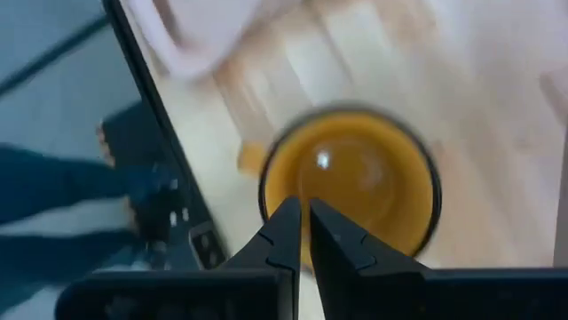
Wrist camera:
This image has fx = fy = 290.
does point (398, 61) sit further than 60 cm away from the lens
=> No
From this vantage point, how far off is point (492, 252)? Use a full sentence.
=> From where the picture was taken, point (492, 252) is about 24.4 cm away.
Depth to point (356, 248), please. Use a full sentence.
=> The camera sees point (356, 248) at a depth of 6.8 cm.
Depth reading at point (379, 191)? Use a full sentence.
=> Seen from the camera, point (379, 191) lies at a depth of 22.3 cm.
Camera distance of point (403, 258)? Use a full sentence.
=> Measured from the camera, point (403, 258) is 6.4 cm away.
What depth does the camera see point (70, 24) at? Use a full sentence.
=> The depth of point (70, 24) is 117.0 cm.
